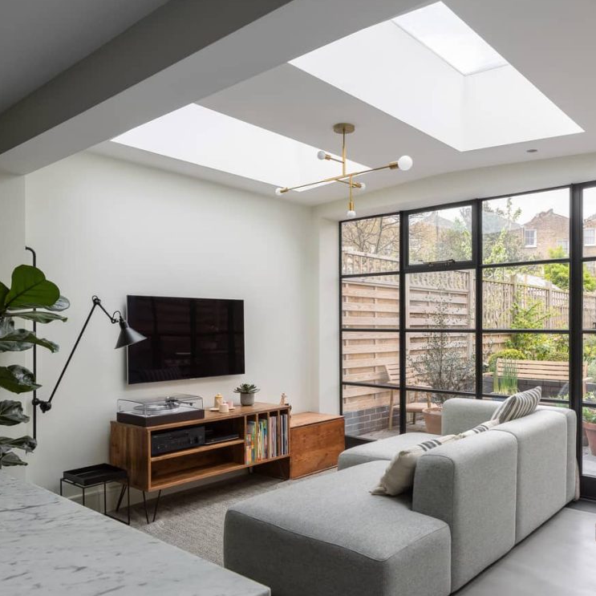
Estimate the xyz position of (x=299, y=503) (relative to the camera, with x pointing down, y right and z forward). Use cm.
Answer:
(102, 1, 275)

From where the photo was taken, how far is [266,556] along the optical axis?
262cm

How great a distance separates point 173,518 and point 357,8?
3336mm

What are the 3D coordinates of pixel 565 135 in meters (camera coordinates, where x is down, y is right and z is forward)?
(-1.01, 1.68, 3.64)

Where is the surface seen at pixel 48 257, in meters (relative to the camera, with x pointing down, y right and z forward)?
(-0.27, -1.66, 3.84)

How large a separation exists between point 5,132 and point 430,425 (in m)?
3.97

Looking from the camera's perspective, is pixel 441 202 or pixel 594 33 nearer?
pixel 594 33

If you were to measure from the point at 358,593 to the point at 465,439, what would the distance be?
1010 millimetres

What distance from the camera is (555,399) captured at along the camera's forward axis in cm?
440

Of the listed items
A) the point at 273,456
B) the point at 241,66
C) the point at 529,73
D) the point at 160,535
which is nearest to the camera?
the point at 241,66

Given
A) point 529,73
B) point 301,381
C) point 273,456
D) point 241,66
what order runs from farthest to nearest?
point 301,381
point 273,456
point 529,73
point 241,66

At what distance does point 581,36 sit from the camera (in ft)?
8.18

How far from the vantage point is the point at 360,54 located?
10.4 ft

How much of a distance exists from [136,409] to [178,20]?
8.80ft

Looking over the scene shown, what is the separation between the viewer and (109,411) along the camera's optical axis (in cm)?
409

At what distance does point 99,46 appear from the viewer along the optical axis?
254 cm

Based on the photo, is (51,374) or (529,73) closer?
(529,73)

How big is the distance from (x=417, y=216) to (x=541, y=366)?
1764 millimetres

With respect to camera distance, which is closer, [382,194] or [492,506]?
[492,506]

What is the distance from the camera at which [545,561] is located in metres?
3.04

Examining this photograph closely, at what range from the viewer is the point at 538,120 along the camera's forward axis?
3.73 metres

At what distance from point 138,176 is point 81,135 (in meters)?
1.43

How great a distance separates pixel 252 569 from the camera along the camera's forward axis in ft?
8.81
